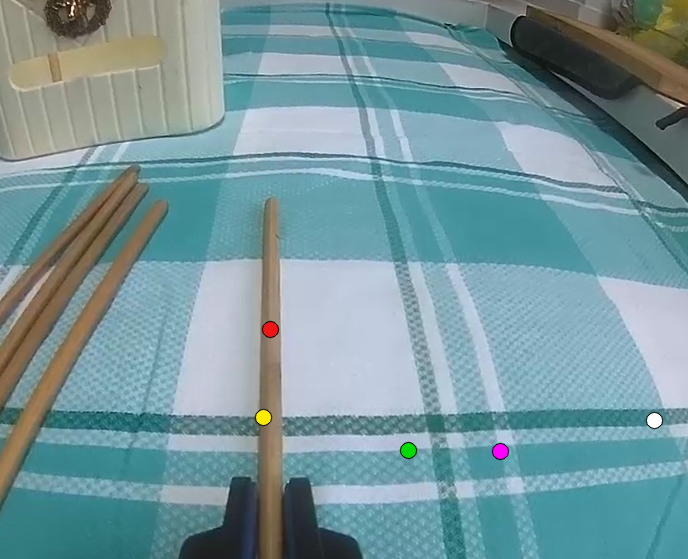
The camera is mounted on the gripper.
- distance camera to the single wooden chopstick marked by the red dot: 16.0 centimetres.
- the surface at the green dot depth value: 13.4 centimetres.
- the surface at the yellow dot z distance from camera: 13.3 centimetres.
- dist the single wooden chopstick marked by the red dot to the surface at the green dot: 6.0 centimetres.
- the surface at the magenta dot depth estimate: 13.7 centimetres.
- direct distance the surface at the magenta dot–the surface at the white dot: 7.0 centimetres.
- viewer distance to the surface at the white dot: 15.1 centimetres.
